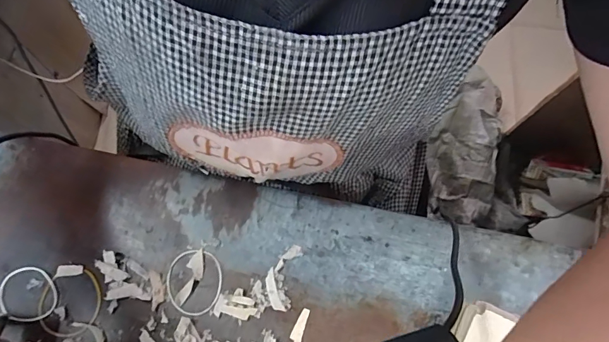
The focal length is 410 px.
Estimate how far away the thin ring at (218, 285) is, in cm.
35.5
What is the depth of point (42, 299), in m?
0.345
